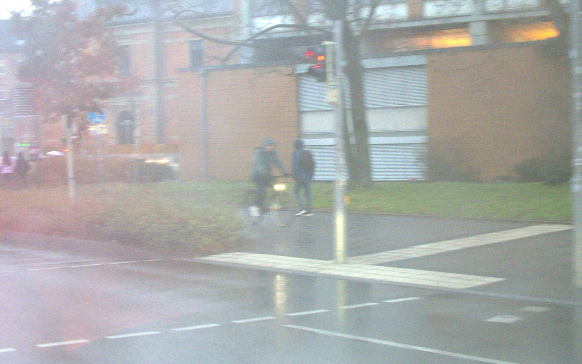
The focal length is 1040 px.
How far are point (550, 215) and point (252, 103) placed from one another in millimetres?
24376

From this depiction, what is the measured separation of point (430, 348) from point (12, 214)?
15.9 m

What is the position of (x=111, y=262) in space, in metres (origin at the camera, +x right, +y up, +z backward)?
(-3.31, -1.55, -19.33)

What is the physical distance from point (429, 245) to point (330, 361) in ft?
30.6

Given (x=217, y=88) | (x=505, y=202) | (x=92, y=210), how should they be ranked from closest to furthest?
(x=92, y=210) → (x=505, y=202) → (x=217, y=88)

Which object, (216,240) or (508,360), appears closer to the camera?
(508,360)

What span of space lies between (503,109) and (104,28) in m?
19.2

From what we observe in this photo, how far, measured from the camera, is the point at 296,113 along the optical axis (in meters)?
41.8

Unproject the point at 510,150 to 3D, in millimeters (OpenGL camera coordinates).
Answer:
(7804, 970, -36552)

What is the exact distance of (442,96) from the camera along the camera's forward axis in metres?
38.0

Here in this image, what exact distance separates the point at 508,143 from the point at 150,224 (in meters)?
21.2

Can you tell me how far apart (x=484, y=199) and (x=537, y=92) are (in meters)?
12.3

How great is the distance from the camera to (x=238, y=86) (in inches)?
1712

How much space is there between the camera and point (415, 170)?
3891 centimetres

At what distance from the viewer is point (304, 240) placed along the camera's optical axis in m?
18.8

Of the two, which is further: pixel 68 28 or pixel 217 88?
pixel 217 88

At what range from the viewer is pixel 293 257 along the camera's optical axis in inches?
642

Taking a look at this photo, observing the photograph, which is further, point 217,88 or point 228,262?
point 217,88

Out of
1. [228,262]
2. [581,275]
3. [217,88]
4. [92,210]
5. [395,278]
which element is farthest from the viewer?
[217,88]

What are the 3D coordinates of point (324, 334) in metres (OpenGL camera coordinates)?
(0.33, -1.42, -9.53)

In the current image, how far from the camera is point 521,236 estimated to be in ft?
57.4

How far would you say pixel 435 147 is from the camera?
3706cm

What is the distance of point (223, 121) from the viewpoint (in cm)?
4414
